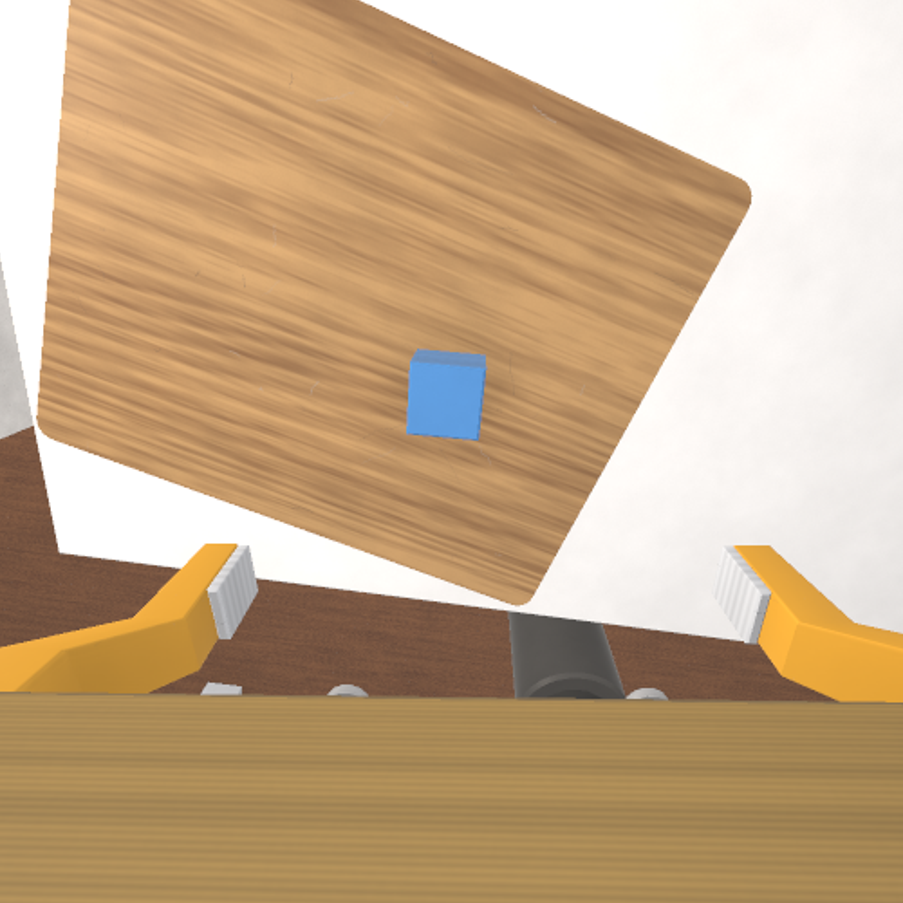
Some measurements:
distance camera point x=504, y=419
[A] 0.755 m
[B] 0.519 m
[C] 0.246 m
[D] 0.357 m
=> D
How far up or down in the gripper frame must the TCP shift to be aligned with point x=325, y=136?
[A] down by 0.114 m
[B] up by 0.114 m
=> B
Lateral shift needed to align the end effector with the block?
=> left by 0.015 m
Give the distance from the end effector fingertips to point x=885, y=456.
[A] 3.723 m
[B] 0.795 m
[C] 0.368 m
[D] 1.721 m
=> C
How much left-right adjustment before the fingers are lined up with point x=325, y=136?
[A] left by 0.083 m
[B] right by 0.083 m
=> A
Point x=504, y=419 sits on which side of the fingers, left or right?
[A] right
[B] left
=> A
